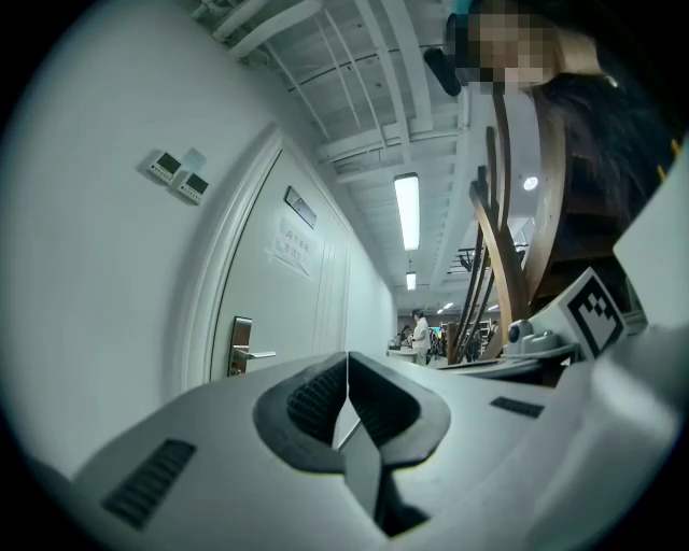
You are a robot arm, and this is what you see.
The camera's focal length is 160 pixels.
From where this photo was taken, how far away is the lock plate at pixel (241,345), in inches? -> 18.8
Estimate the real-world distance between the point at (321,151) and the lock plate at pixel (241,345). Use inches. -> 49.9
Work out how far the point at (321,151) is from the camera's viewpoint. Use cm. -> 100.1
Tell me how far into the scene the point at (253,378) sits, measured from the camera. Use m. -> 0.067
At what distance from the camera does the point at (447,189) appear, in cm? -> 143.4
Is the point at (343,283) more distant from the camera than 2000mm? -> no
